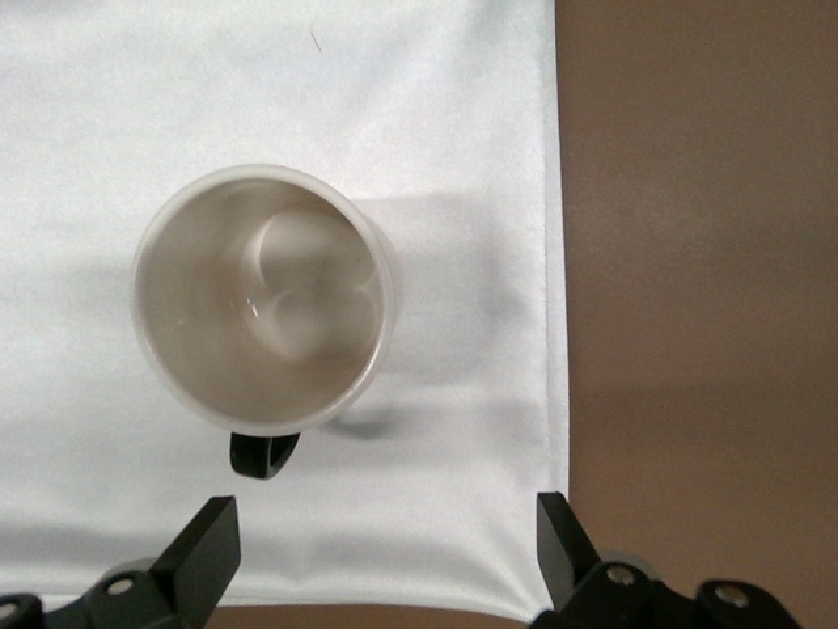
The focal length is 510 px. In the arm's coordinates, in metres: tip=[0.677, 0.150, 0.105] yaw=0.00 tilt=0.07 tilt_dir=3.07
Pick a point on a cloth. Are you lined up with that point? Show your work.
Cloth: at (417, 105)
Spot straight below the gripper: (412, 412)
Error right in the picture: about 0.004 m
Error up in the picture: about 0.153 m
Picture right, in the arm's axes = (cos(yaw), sin(yaw)) = (cos(0.00), sin(0.00)) = (1.000, 0.000)
Picture up, in the arm's axes = (-sin(yaw), cos(yaw)) = (0.000, 1.000)
Move = error right * picture right + error up * picture up = 0.004 * (1.000, 0.000) + 0.153 * (0.000, 1.000) = (0.004, 0.153) m
Target = tip + move = (0.677, 0.150) + (0.004, 0.153) = (0.681, 0.303) m
Distance to move = sqrt(0.004^2 + 0.153^2) = 0.153 m
Lined up (within 0.02 m)? 0.153 >= 0.02, so no
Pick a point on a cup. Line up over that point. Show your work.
Cup: at (269, 285)
Spot straight below the gripper: (412, 412)
Error right in the picture: about -0.073 m
Error up in the picture: about 0.066 m
Picture right, in the arm's axes = (cos(yaw), sin(yaw)) = (cos(0.00), sin(0.00)) = (1.000, 0.000)
Picture up, in the arm's axes = (-sin(yaw), cos(yaw)) = (0.000, 1.000)
Move = error right * picture right + error up * picture up = -0.073 * (1.000, 0.000) + 0.066 * (0.000, 1.000) = (-0.073, 0.066) m
Target = tip + move = (0.677, 0.150) + (-0.073, 0.066) = (0.604, 0.216) m
Distance to move = sqrt((-0.073)^2 + 0.066^2) = 0.098 m
Already lined up (within 0.02 m)? 0.098 >= 0.02, so no
